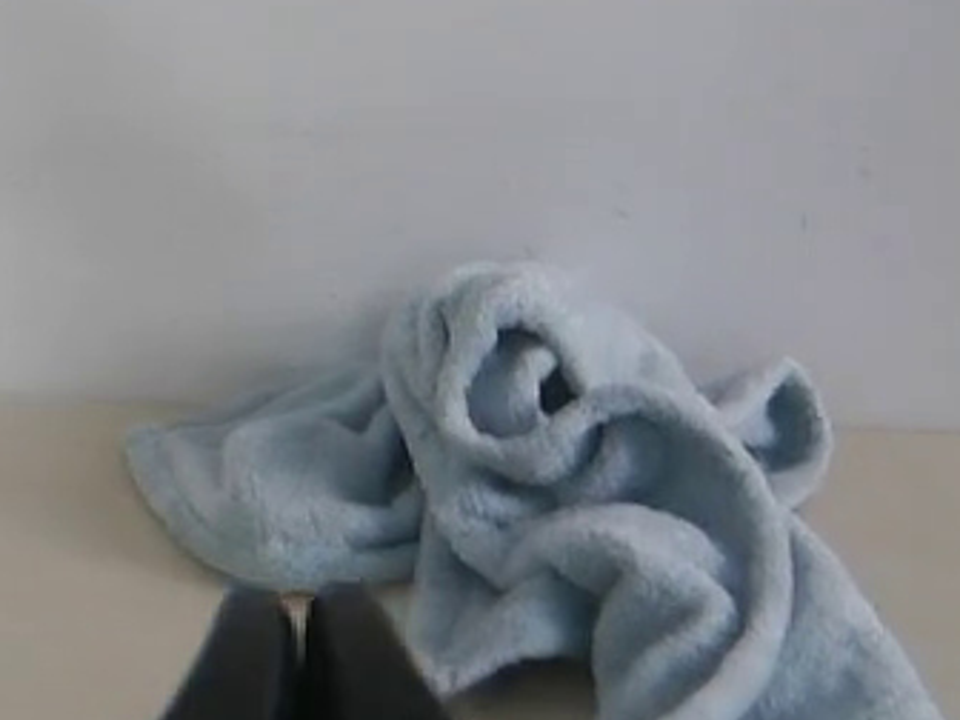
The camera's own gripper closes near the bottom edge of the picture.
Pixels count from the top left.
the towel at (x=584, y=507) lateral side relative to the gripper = right
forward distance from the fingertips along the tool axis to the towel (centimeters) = 36
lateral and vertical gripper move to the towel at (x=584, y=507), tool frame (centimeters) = 11 to the right / 18 down
